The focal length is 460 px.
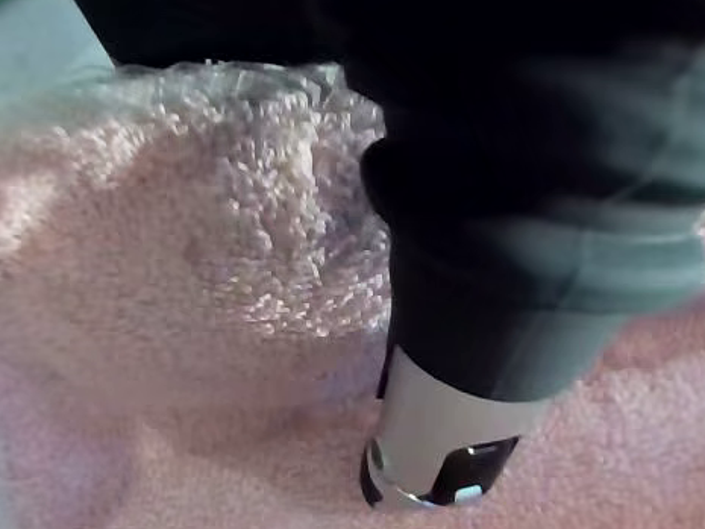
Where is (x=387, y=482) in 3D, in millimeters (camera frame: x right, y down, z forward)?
(10, 62, 129)

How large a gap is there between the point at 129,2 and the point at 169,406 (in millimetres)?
129

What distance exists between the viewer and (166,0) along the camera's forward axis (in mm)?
124

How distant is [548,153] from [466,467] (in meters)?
0.084

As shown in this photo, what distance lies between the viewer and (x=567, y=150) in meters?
0.065

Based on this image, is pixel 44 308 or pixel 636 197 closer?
pixel 636 197

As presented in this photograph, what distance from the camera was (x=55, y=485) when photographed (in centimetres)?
17.1

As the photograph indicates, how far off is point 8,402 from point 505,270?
0.622 feet

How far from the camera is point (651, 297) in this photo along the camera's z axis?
79 mm

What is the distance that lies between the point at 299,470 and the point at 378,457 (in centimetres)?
4.5

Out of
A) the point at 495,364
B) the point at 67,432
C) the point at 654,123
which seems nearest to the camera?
the point at 654,123

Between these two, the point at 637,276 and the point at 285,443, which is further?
the point at 285,443

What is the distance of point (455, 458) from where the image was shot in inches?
4.44

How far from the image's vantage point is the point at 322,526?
0.506 feet

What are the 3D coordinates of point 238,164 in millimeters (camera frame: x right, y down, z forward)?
(-22, -20, 92)

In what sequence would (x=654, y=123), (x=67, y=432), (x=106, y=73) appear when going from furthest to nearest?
(x=67, y=432) → (x=106, y=73) → (x=654, y=123)

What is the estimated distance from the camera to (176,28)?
12.7 centimetres

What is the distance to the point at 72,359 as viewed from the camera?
169 mm

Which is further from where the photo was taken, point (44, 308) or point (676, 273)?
point (44, 308)

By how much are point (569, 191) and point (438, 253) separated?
0.024 m

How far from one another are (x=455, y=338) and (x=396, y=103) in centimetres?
4.6

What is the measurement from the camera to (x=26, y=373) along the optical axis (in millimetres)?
176

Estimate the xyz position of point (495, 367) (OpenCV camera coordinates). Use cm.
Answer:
(2.9, 2.1, 9.1)
